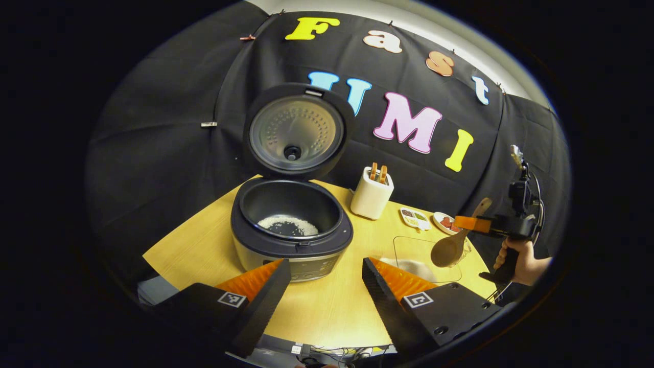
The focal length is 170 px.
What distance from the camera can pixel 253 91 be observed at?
2.231 ft

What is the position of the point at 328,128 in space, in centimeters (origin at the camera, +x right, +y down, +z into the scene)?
(0.3, -14.7, 33.9)

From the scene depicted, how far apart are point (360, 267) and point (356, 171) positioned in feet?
1.88

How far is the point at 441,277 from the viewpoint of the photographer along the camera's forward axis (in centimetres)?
34.6

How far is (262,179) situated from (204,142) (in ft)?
2.16

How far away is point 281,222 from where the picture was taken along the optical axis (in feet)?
1.32

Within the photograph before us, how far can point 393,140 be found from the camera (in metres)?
0.77

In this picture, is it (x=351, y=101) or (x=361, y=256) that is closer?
(x=361, y=256)

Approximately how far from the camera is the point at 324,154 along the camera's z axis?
15.57 inches

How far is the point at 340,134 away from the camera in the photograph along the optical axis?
1.164 ft

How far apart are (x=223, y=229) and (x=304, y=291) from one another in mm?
275

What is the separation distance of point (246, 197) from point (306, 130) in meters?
0.21

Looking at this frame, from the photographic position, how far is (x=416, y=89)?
0.63 meters

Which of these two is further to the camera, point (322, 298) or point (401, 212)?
point (401, 212)

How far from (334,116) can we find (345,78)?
575 millimetres

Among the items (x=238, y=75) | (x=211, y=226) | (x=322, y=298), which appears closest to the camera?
(x=322, y=298)

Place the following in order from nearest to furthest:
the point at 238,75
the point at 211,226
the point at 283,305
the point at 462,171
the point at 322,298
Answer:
the point at 283,305 → the point at 322,298 → the point at 211,226 → the point at 238,75 → the point at 462,171

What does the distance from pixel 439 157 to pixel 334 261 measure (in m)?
0.88

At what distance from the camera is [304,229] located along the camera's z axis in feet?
1.33

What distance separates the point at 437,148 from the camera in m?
0.75

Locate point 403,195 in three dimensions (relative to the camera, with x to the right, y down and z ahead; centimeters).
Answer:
(44.7, 5.7, 87.1)

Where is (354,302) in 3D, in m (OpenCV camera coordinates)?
(0.062, 0.289, 0.270)
